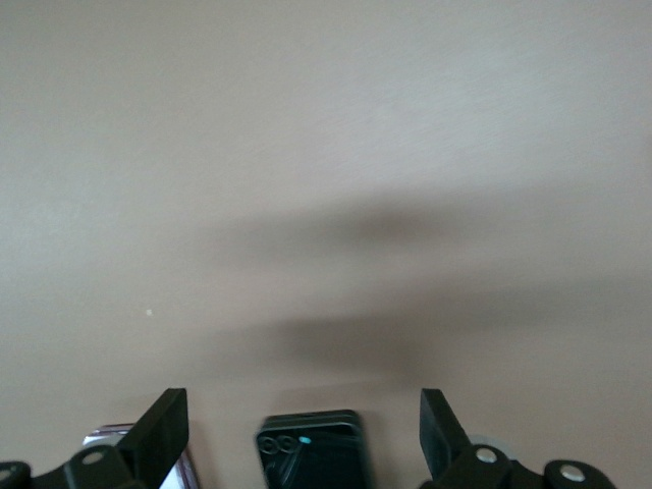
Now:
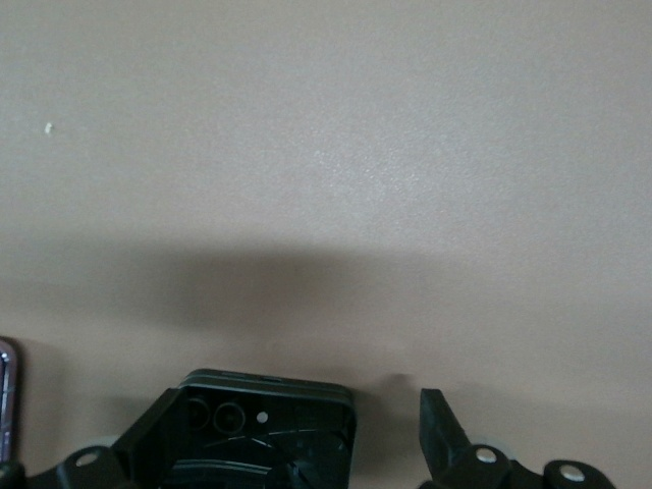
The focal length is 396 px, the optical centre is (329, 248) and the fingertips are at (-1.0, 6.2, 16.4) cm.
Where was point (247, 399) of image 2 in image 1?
[294, 432]
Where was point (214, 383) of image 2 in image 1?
[275, 426]
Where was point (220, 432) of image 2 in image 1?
[285, 452]
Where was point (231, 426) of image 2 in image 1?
[290, 448]
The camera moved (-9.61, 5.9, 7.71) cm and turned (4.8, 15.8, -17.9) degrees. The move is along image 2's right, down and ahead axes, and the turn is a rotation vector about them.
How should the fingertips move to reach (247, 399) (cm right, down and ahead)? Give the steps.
Match in image 1: (294, 432)
Lens distortion: small
With the camera's turn undone = (294, 432) rotated by (-4.8, -15.8, 17.9) degrees = (105, 451)
Shift in x = 105 - 247 = -142 px
Pixels from centre = 105 - 329 = -224 px
Depth = (focal length * move right - pixels from centre * move ahead) / shift = (396 * (-9.61) - (-224) * 7.71) / (-142) = (-3805.56 - (-1727.04)) / (-142) = -2078.52 / (-142) = 14.6 cm
Right of the camera = (x - centre x) * depth / focal length = (247 - 329) * 14.6 / 396 = -3.0 cm
Down from the camera = (y - centre y) * depth / focal length = (399 - 248) * 14.6 / 396 = 5.6 cm
From the fingertips = (right, down, depth) - fingertips = (-3.0, 5.6, 14.6) - (-1.0, 6.2, 16.4) = (-2.0, -0.6, -1.8) cm
Between the fingers? yes
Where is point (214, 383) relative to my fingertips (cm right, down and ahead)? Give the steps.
Match in image 1: (275, 426)
Lens distortion: small
With the camera's turn undone = (275, 426) rotated by (-4.8, -15.8, 17.9) degrees = (85, 440)
Shift in x = 85 - 214 = -129 px
Pixels from centre = 85 - 329 = -244 px
Depth = (focal length * move right - pixels from centre * move ahead) / shift = (396 * (-9.61) - (-244) * 7.71) / (-129) = (-3805.56 - (-1881.24)) / (-129) = -1924.32 / (-129) = 14.9 cm
Right of the camera = (x - centre x) * depth / focal length = (214 - 329) * 14.9 / 396 = -4.3 cm
Down from the camera = (y - centre y) * depth / focal length = (383 - 248) * 14.9 / 396 = 5.1 cm
From the fingertips = (right, down, depth) - fingertips = (-4.3, 5.1, 14.9) - (-1.0, 6.2, 16.4) = (-3.3, -1.1, -1.5) cm
Between the fingers? maybe
